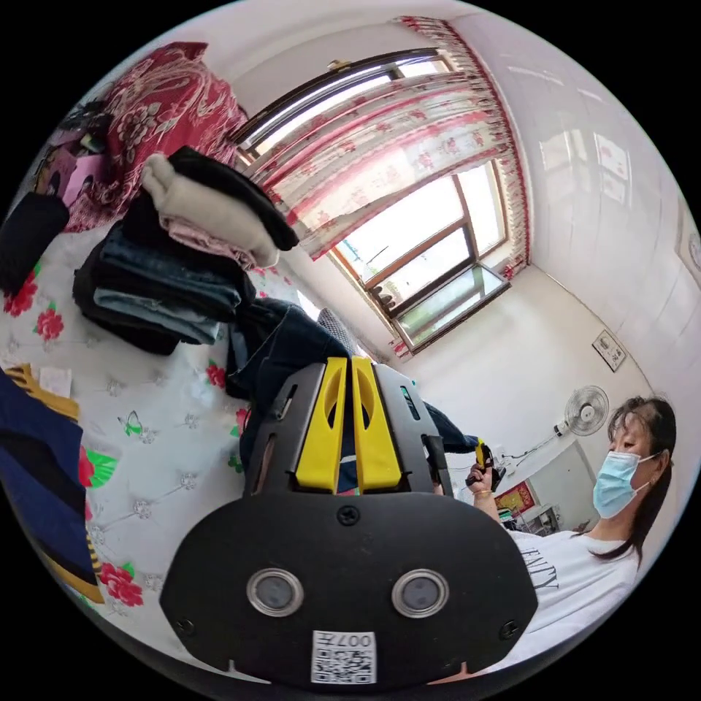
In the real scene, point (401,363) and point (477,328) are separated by 1.17 metres, point to point.
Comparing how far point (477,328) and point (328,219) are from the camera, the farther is point (477,328).
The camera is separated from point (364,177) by 1.19 metres.
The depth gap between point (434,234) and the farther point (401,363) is 0.73 metres.
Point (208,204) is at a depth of 0.26 metres.
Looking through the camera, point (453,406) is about 2.22 metres away.
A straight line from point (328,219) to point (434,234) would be 1.38 metres long.
